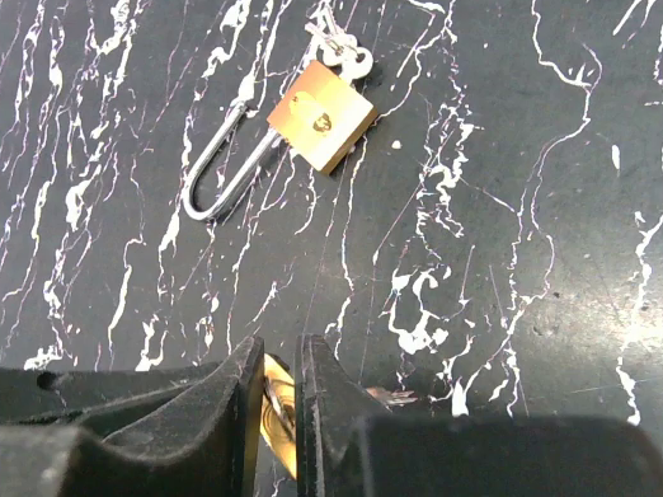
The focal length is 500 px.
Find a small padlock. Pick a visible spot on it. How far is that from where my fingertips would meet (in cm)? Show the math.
Where the fingertips would meet: pixel (279, 344), depth ≈ 14.9 cm
Small padlock: pixel (321, 115), depth ≈ 27.4 cm
Ahead = object depth − fingertip depth = 27.4 − 14.9 = 12.5 cm
Right of the fingertips ≈ 1.6 cm
Down from the fingertips ≈ -11.2 cm
Total distance = √(ahead² + right² + down²) = √(12.5² + 1.6² + (-11.2)²) = 16.9 cm
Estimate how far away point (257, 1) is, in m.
0.336
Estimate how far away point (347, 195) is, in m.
0.277
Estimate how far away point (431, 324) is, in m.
0.242
